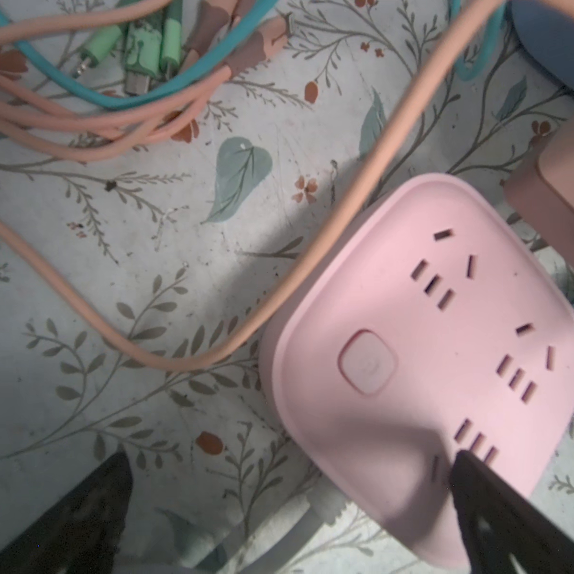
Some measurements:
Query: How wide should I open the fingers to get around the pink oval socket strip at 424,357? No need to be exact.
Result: approx. 10 cm
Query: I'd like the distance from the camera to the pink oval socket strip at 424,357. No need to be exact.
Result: approx. 10 cm
